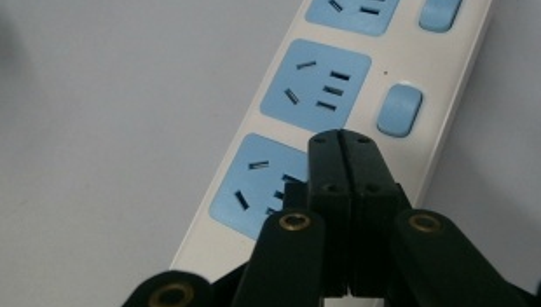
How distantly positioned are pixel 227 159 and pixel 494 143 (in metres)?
0.101

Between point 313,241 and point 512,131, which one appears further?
point 512,131

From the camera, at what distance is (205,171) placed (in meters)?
0.180

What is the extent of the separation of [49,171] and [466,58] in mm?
214

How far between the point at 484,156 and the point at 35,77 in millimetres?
259

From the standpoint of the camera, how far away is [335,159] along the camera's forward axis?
88mm

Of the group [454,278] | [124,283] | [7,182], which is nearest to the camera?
[454,278]

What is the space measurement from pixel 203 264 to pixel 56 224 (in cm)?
11.1

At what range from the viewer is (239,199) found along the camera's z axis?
0.137 meters

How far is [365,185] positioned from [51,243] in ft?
0.606

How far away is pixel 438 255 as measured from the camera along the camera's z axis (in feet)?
0.197

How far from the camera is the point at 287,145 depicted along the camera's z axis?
0.136 m

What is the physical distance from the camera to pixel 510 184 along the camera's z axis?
0.131 m

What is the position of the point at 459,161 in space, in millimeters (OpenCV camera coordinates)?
(73, 3, 140)

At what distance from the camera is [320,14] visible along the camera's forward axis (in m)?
0.148

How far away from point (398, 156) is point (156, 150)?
12.3cm

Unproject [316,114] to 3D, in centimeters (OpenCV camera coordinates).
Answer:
(1.7, -1.4, 13.6)

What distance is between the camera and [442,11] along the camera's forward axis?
128 mm

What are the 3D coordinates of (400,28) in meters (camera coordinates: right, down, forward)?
(0.048, -0.046, 0.134)

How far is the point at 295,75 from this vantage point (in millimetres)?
144

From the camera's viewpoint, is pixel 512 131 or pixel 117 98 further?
pixel 117 98

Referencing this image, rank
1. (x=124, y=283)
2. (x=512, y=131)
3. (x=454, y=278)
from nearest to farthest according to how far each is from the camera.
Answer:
(x=454, y=278), (x=512, y=131), (x=124, y=283)

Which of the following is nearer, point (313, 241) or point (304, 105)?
point (313, 241)
